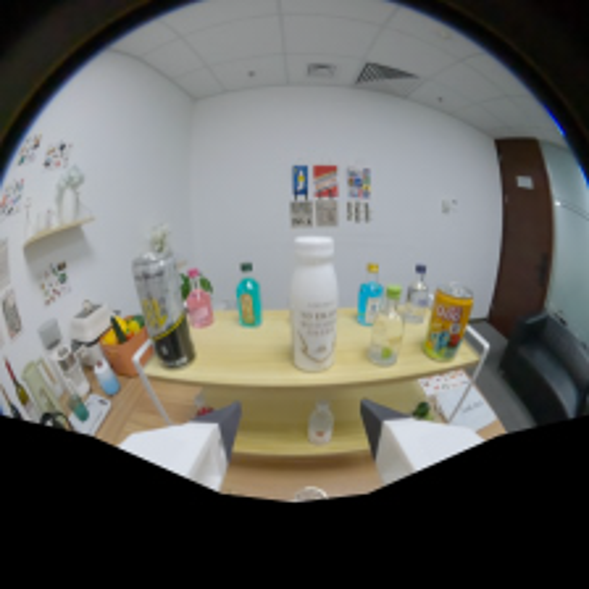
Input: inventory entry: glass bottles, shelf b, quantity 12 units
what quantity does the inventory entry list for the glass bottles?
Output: the entry lists 12 units.
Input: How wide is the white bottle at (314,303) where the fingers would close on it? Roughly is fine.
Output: 5 centimeters.
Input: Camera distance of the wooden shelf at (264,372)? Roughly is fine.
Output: 26 centimeters.
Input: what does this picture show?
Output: a fisheye view from a gripper facing a light wooden shelf lined with bottles and a can, in a white-walled room with a dark door and a black chair.
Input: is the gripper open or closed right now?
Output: it's open
